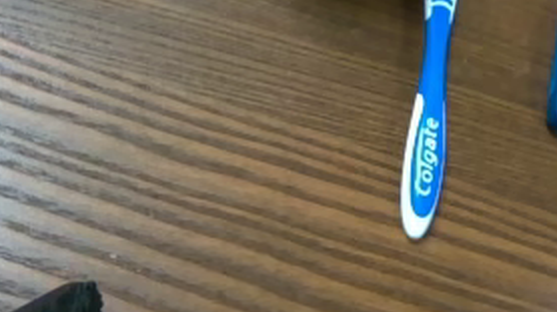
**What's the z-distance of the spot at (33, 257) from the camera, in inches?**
I'd estimate 7.4 inches.

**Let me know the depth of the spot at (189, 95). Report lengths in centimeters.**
I'd estimate 21.2 centimeters.

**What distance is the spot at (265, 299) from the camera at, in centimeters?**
Depth: 19.4 centimeters.

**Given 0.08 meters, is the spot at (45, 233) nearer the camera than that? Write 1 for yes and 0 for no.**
0

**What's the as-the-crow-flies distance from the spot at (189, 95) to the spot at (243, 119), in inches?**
That's roughly 0.7 inches.

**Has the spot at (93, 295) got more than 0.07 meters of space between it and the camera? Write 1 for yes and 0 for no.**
1

